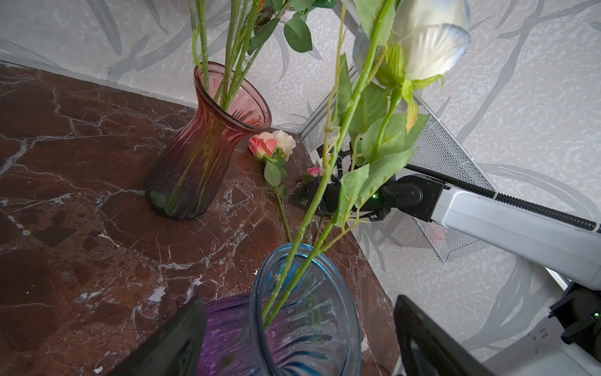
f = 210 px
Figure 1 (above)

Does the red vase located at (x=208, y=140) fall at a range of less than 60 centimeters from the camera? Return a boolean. True
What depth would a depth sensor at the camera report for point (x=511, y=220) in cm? Maybe 27.4 centimeters.
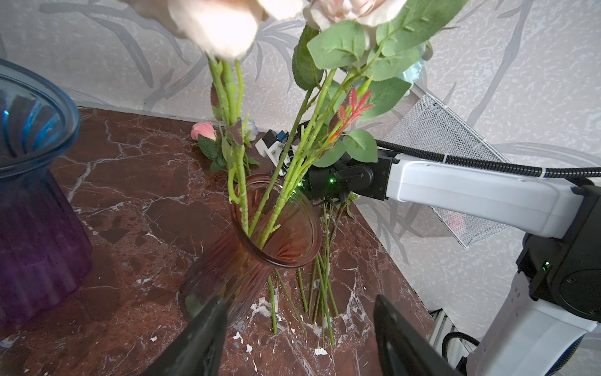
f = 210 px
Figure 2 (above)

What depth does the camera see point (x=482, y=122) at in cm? Point (x=482, y=122) sits about 56.6 centimeters away.
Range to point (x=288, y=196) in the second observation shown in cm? Approximately 22.2 centimeters.
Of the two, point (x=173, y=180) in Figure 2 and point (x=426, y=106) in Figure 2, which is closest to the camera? Closer: point (x=173, y=180) in Figure 2
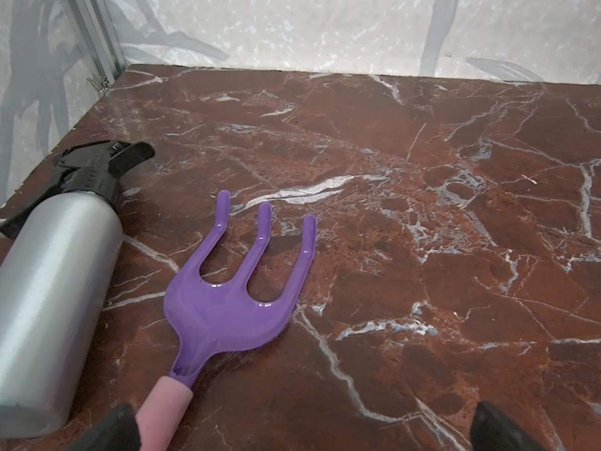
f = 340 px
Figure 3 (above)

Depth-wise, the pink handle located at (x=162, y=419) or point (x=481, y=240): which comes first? The pink handle located at (x=162, y=419) is nearer.
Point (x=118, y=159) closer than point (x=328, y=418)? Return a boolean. False
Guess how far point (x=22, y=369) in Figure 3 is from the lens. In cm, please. Around 13.8 centimeters.
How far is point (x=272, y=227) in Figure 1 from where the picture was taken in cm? Approximately 48.3 centimeters.
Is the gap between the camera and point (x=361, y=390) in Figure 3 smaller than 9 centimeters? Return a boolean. False
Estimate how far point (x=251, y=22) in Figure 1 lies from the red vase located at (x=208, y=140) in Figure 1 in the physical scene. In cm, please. It comes to 13.2 centimeters.
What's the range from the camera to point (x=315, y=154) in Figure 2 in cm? Point (x=315, y=154) in Figure 2 sits about 19.6 centimeters away.
